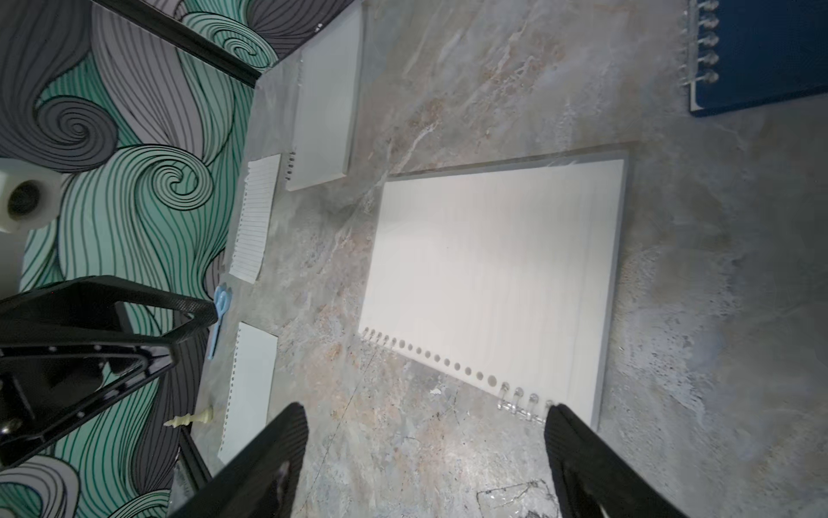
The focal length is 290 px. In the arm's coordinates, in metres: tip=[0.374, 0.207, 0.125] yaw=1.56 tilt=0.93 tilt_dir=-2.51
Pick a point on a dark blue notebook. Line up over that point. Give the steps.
Dark blue notebook: pixel (762, 55)
Spot straight below the gripper: (541, 377)
Offset right in the picture ≈ 0.122 m
Offset up in the picture ≈ 0.154 m
Picture right, in the arm's axes = (cos(yaw), sin(yaw)) = (cos(1.56), sin(1.56)) = (0.011, 1.000)
Picture up, in the arm's axes = (-sin(yaw), cos(yaw)) = (-1.000, 0.011)
Move = offset right · picture right + offset up · picture up = 0.122 · (0.011, 1.000) + 0.154 · (-1.000, 0.011) = (-0.153, 0.124) m
Target = tip + move = (0.374, 0.207) + (-0.153, 0.124) = (0.221, 0.331) m
Length of the move = √((-0.153)² + 0.124²) = 0.197 m
Already lined up (within 0.02 m)? 0.197 ≥ 0.02, so no
